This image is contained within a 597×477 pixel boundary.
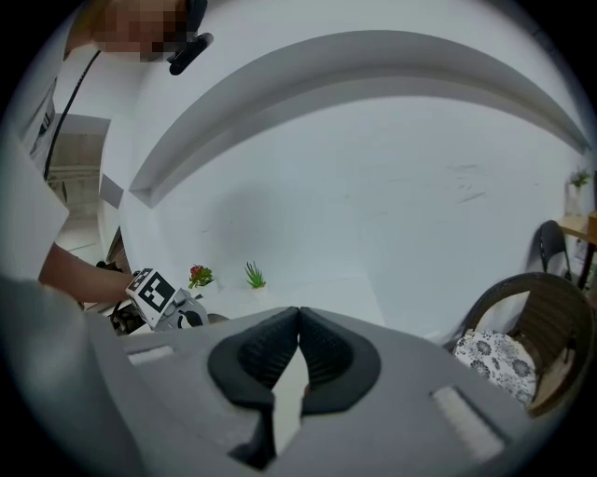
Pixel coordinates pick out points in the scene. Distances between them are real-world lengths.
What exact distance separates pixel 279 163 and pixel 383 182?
34.1 cm

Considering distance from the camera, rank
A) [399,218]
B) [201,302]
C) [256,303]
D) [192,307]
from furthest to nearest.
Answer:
[201,302]
[256,303]
[399,218]
[192,307]

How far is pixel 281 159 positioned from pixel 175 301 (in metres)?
0.483

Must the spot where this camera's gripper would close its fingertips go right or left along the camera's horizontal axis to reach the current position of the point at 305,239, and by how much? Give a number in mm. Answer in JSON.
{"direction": "right", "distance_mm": 27}

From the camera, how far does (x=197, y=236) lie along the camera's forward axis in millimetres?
614

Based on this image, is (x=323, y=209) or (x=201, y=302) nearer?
(x=323, y=209)

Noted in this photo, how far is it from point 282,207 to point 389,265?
41.0 centimetres

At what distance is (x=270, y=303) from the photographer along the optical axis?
428 millimetres

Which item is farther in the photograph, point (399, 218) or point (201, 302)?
point (201, 302)

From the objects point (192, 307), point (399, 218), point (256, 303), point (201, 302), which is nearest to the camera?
point (192, 307)

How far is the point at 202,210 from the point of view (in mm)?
572

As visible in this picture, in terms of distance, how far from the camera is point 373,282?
43.7 centimetres

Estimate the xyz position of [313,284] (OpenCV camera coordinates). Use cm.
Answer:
(5.1, 16.8, 48.3)

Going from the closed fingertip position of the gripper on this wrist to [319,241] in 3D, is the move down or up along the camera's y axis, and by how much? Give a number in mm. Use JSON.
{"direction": "up", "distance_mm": 38}

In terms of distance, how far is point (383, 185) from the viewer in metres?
0.374

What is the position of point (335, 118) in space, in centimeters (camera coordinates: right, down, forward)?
(11.5, -38.3, 36.7)

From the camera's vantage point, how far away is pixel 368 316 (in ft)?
0.893

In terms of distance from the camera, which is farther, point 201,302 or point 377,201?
point 201,302

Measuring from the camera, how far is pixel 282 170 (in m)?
0.446

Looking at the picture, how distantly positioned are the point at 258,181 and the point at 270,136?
168 mm

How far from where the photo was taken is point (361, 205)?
403 mm

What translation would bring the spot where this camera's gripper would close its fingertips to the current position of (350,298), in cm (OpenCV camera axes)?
(14.5, 11.4, 24.7)

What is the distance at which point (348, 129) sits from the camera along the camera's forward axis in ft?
1.197

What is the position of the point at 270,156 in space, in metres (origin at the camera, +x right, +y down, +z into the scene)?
(-0.102, -0.281, 0.447)

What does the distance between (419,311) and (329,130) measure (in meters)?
0.730

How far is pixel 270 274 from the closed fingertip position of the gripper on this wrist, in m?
0.449

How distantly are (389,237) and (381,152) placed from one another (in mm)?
264
